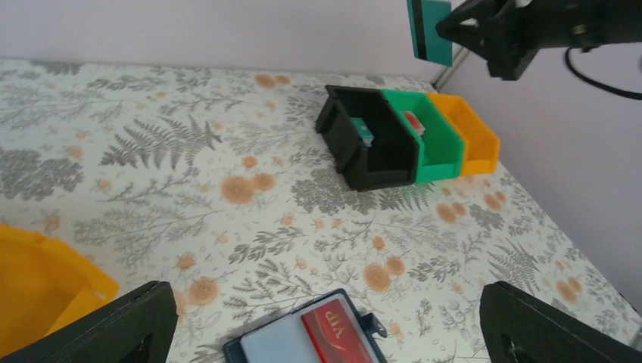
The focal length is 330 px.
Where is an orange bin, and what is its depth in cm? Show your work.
Location: (482, 143)
Opposite edges: (453, 95), (486, 172)
Apparent size = √((486 − 453)² + (172 − 95)²) = 84 px
Real size ≈ 18.5 cm
Distance = focal length × real size ÷ apparent size = 330 × 18.5 ÷ 84 = 72.7 cm
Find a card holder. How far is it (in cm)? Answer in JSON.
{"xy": [371, 325], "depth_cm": 37.5}
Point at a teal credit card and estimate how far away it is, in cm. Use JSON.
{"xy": [424, 26], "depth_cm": 35.9}
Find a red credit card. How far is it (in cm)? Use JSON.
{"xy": [338, 342], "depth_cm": 35.0}
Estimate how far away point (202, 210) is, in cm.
40.0
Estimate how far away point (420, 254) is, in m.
0.494
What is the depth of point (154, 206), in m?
0.380
